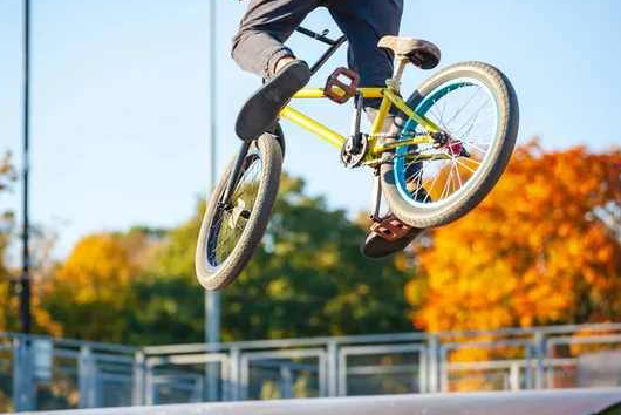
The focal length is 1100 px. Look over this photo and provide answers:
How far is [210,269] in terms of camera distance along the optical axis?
530cm

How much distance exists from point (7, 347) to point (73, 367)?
1446mm

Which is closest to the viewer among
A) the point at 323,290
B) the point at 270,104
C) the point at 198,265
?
the point at 270,104

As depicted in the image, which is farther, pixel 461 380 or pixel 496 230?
pixel 496 230

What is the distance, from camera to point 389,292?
4436 cm

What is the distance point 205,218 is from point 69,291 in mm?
31906

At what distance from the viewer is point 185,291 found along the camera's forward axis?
44.3m

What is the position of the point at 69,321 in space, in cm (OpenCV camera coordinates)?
(-799, 379, 3659)

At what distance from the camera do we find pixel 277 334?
43.3m

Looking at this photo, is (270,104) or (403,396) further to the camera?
(403,396)

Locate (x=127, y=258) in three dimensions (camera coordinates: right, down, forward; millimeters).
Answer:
(-9695, 2695, 58230)

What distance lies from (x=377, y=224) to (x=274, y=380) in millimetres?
12144

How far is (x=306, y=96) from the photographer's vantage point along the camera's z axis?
15.8ft

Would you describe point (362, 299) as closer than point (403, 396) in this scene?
No

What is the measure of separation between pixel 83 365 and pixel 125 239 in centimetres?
6617

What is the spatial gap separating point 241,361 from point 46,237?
2358cm

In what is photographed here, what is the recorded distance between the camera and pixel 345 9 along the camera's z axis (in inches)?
191

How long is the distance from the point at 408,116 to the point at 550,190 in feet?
85.1

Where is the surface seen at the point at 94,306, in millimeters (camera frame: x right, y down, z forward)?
(-7292, 3340, 37173)

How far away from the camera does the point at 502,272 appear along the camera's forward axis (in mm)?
30467

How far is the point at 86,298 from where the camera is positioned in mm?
38021

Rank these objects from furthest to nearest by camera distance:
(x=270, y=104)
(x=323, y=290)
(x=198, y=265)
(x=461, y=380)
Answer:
(x=323, y=290), (x=461, y=380), (x=198, y=265), (x=270, y=104)

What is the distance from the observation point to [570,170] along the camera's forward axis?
1180 inches
